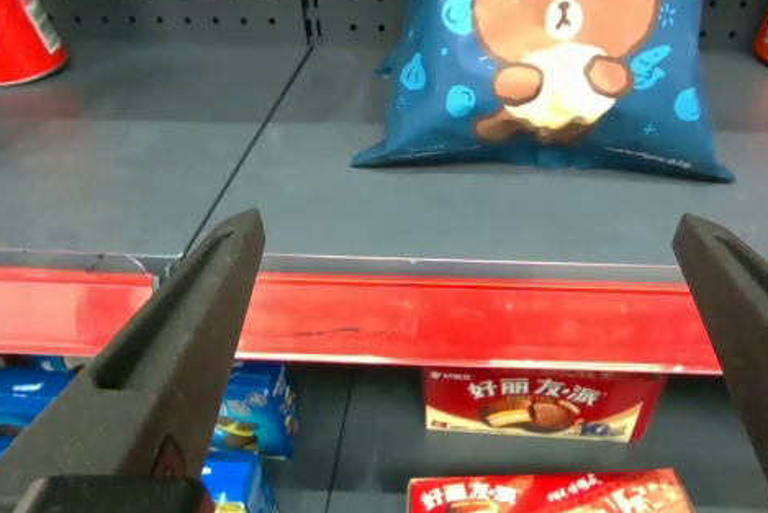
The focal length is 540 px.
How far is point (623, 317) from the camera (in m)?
0.24
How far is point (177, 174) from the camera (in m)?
0.30
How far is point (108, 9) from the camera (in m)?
0.46
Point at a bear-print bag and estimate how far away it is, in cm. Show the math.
Pixel: (544, 66)
Opposite edges: (391, 53), (700, 65)
Size in the image = √((700 - 391)² + (65 - 53)²) = 309 px
Actual size ≈ 16.4 cm
Depth = focal length · actual size / size in the image = 540 · 16.4 / 309 = 28.7 cm
